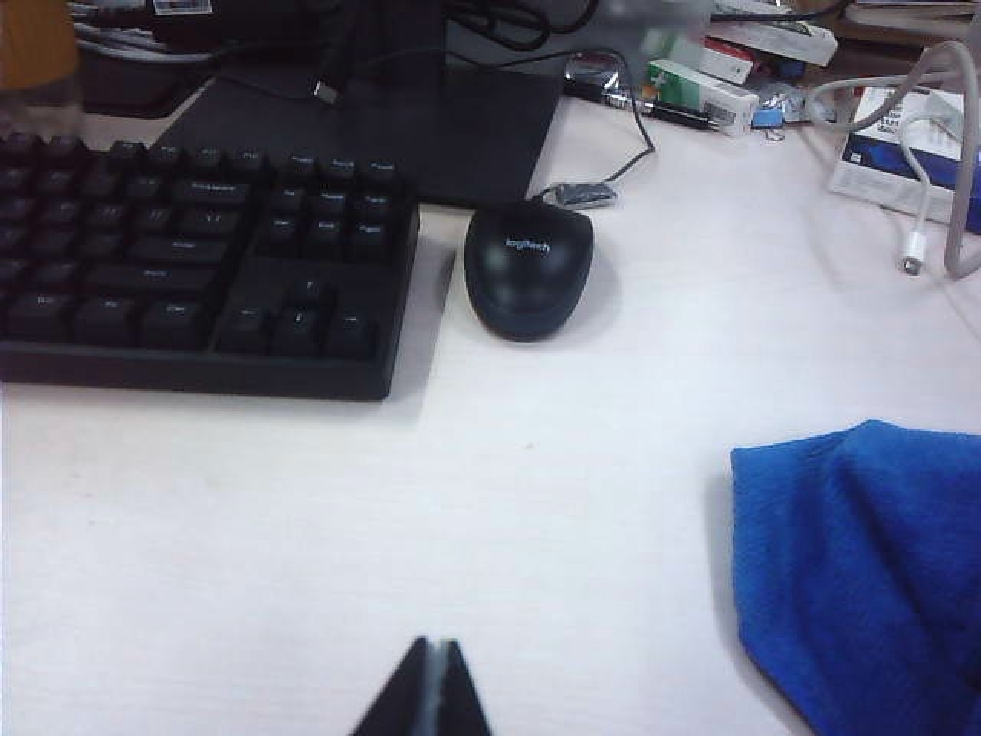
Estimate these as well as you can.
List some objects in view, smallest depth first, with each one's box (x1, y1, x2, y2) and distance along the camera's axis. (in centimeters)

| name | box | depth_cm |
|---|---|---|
| blue cloth | [731, 422, 981, 736] | 21.1 |
| black keyboard | [0, 133, 418, 400] | 28.2 |
| black computer mouse | [464, 201, 593, 342] | 30.9 |
| white cable | [897, 112, 938, 276] | 39.3 |
| white cable | [805, 41, 981, 278] | 42.5 |
| blue and white box | [829, 87, 981, 233] | 44.3 |
| black monitor stand | [162, 0, 561, 207] | 45.8 |
| green and white box | [648, 58, 759, 136] | 51.3 |
| black cable | [212, 38, 334, 60] | 51.4 |
| white cable | [78, 38, 213, 66] | 52.2 |
| white cable | [74, 21, 169, 52] | 52.8 |
| black pen | [564, 80, 717, 130] | 54.5 |

